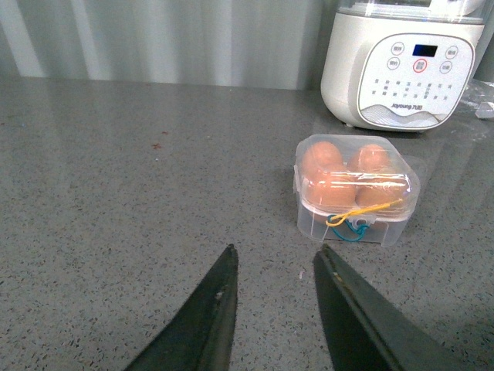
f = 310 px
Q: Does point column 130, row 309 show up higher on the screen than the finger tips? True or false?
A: False
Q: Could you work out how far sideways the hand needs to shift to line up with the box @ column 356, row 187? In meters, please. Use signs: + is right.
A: +0.081
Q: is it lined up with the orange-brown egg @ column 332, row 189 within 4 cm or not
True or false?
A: False
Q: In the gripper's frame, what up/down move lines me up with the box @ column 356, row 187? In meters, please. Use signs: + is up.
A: -0.054
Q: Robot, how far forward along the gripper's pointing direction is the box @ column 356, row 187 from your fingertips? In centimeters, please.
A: 14.1
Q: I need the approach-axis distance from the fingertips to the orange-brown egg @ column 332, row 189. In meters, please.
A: 0.138
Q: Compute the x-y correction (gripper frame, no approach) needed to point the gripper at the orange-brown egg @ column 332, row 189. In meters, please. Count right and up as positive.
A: +0.060, -0.054
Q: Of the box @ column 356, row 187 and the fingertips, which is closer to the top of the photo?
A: The box @ column 356, row 187
